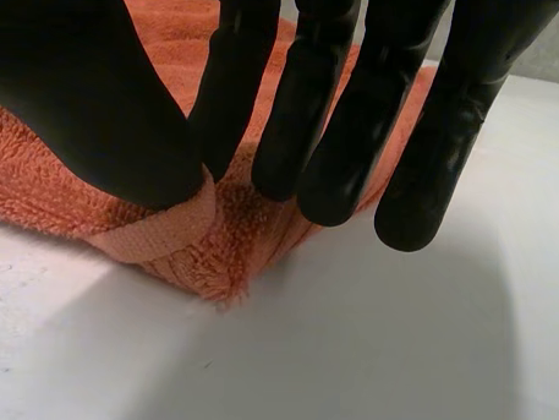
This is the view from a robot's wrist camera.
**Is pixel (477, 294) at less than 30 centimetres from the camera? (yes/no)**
Yes.

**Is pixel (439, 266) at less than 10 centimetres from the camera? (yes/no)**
No.

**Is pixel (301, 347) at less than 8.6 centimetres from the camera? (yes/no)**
No.

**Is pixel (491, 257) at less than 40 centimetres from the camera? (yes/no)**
Yes.

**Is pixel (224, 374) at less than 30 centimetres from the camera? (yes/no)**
Yes.

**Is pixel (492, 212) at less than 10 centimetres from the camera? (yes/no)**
No.

